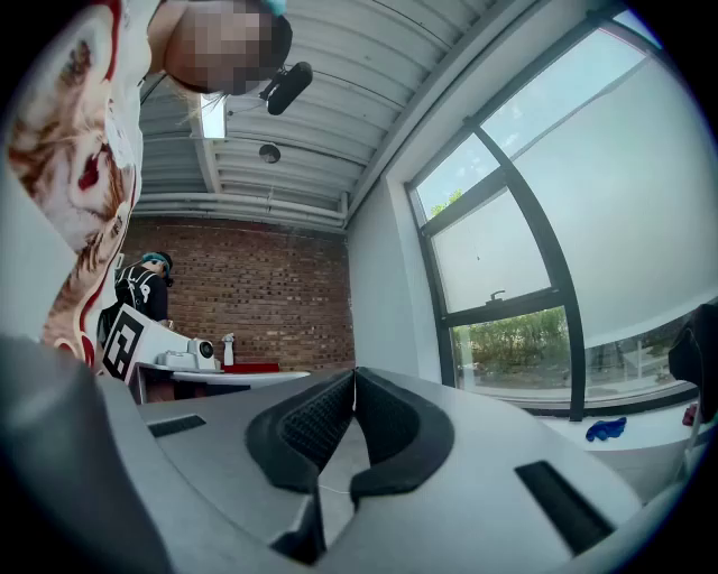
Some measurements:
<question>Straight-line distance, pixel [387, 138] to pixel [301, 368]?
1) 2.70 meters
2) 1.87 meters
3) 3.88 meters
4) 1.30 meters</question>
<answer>1) 2.70 meters</answer>
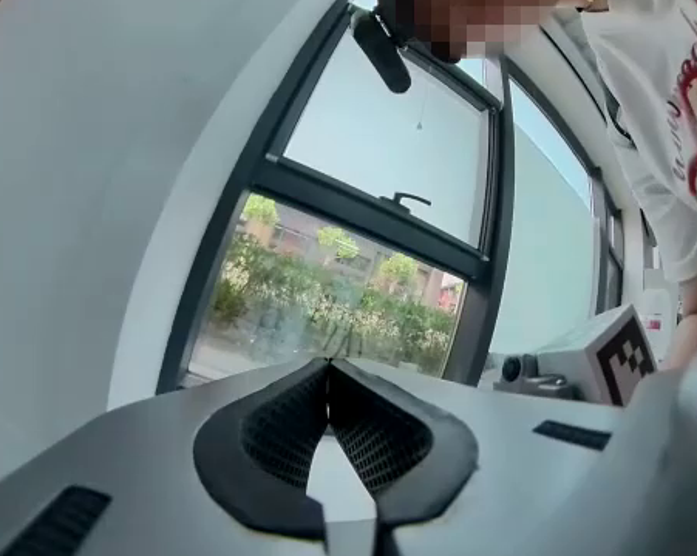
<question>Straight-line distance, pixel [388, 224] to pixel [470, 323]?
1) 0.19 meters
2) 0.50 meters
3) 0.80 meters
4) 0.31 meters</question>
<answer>2) 0.50 meters</answer>
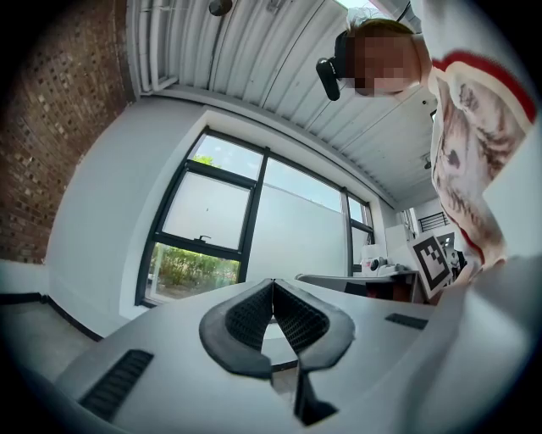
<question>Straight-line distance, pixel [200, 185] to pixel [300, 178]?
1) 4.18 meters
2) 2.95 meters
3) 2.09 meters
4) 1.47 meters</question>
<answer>4) 1.47 meters</answer>
